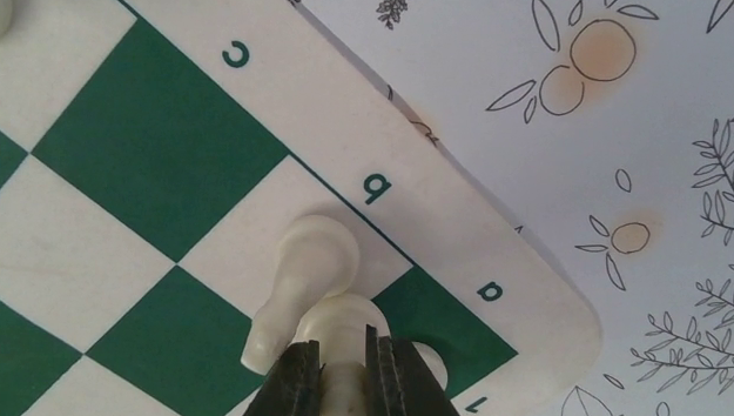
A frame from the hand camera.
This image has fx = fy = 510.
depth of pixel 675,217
roughly 112 mm
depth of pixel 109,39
roughly 88 mm
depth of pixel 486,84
roughly 97 mm
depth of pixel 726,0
roughly 92 mm
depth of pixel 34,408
roughly 127 mm
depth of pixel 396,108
roughly 97 mm
